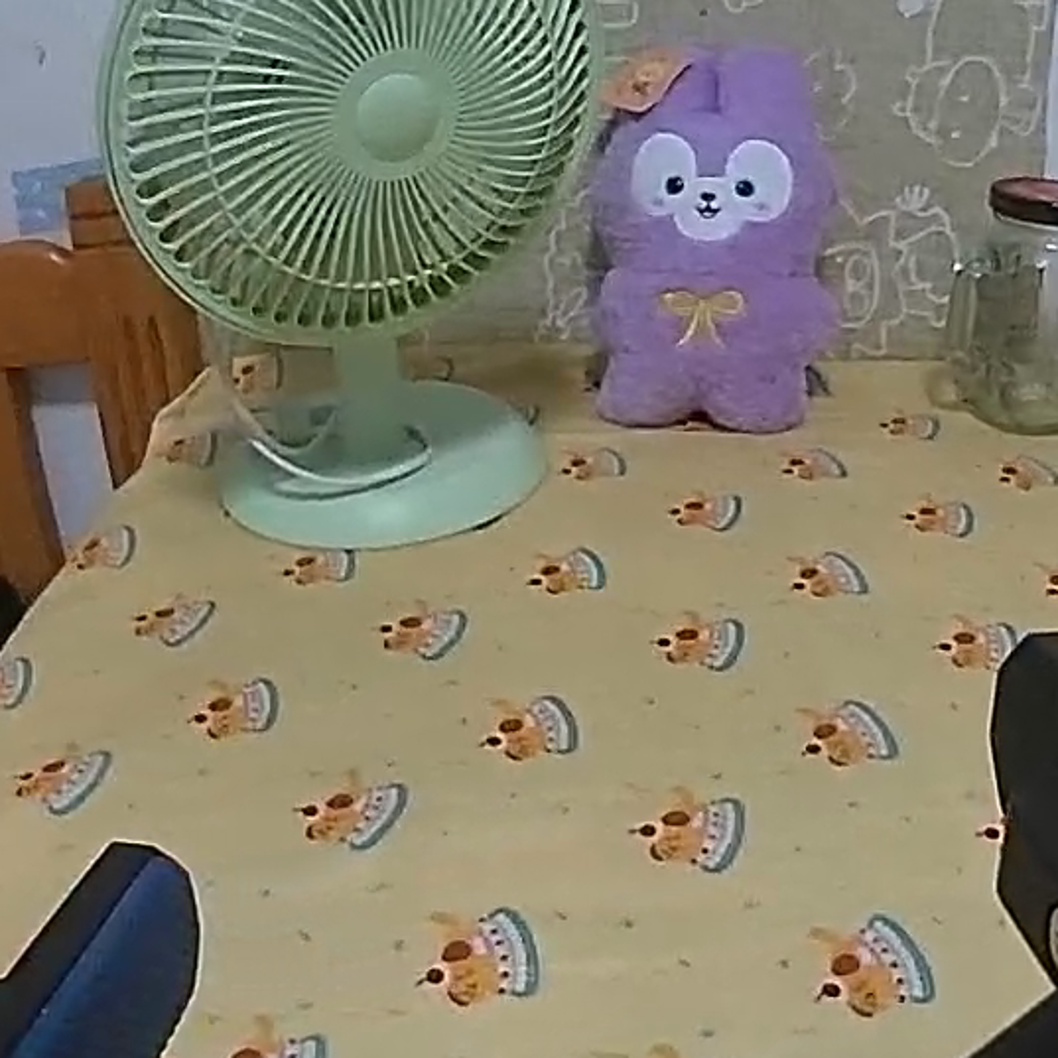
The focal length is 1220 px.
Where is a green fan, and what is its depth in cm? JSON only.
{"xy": [351, 79], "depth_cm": 43.8}
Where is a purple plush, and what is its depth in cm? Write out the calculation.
Location: (712, 186)
Edges: (606, 242), (823, 239)
Apparent span = √((823 - 606)² + (242 - 239)²) = 217 px
Actual span ≈ 12.5 cm
Distance from the camera = focal length × actual span / apparent span = 1220 × 12.5 / 217 = 70.3 cm
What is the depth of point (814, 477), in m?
0.648
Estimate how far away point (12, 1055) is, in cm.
7.8
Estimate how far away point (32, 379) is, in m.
0.784
